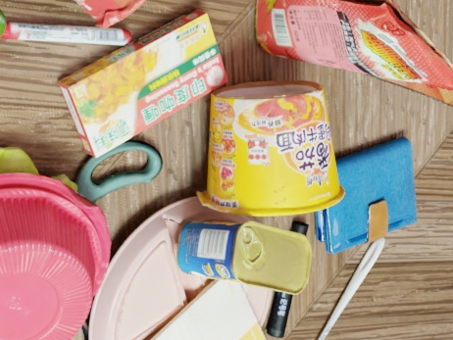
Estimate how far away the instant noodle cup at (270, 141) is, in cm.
87.0
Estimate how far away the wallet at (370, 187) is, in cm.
101.5
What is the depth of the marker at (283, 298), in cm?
99.5
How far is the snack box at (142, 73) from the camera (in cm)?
84.1
